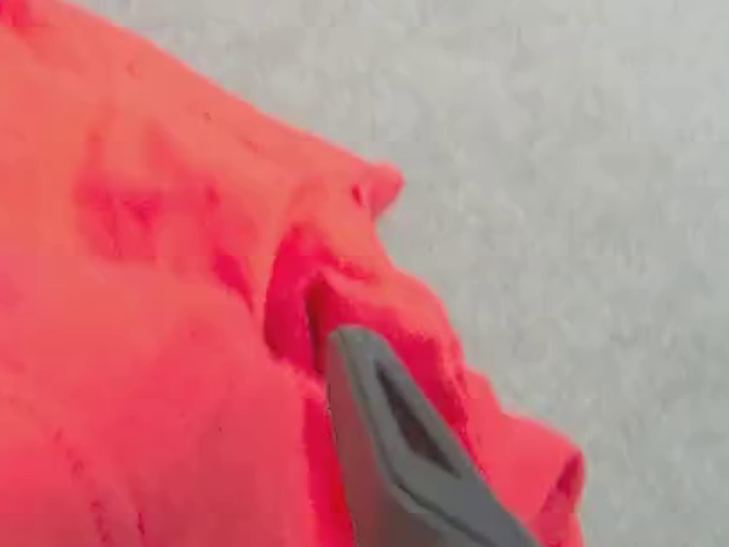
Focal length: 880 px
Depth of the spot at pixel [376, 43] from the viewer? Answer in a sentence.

By my estimate, the spot at pixel [376, 43] is 10.6 inches from the camera.

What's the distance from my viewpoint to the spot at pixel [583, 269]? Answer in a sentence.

From the lens, the spot at pixel [583, 269] is about 10.5 inches away.

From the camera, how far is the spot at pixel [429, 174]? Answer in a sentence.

Relative to the camera, the spot at pixel [429, 174] sits at a depth of 9.9 inches.

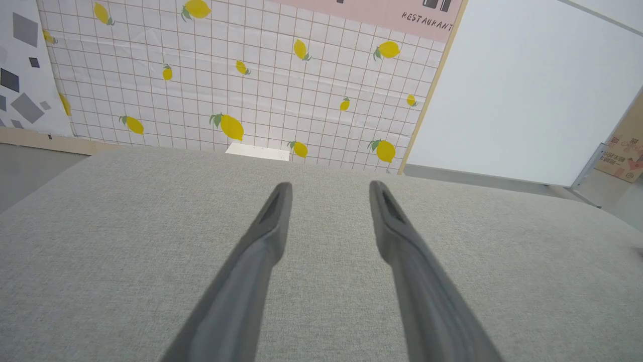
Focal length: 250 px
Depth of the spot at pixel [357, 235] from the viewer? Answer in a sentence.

By my estimate, the spot at pixel [357, 235] is 11.7 inches from the camera.

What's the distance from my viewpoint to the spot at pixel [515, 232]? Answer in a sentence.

From the lens, the spot at pixel [515, 232] is about 14.3 inches away.

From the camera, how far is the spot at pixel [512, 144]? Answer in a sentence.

Relative to the camera, the spot at pixel [512, 144] sits at a depth of 47.3 inches.

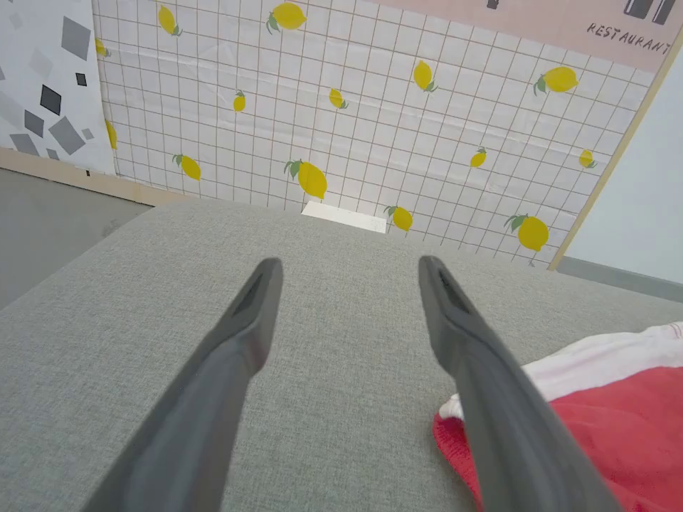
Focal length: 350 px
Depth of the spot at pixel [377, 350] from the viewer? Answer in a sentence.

By my estimate, the spot at pixel [377, 350] is 10.4 inches from the camera.

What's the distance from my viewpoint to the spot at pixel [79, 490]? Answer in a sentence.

From the lens, the spot at pixel [79, 490] is about 6.5 inches away.

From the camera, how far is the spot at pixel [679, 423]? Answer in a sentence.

Relative to the camera, the spot at pixel [679, 423] sits at a depth of 9.0 inches.

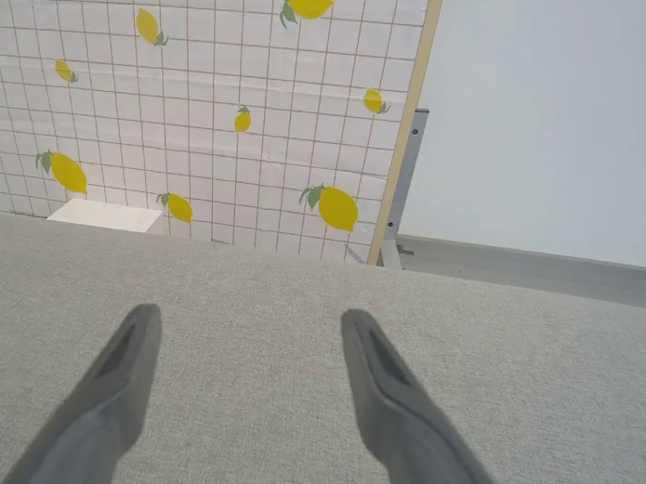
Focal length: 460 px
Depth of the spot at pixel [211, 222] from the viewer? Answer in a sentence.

By my estimate, the spot at pixel [211, 222] is 39.1 inches from the camera.

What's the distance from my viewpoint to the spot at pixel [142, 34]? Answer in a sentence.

From the lens, the spot at pixel [142, 34] is about 32.4 inches away.

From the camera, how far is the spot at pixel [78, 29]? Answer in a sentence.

Relative to the camera, the spot at pixel [78, 29] sits at a depth of 32.2 inches.

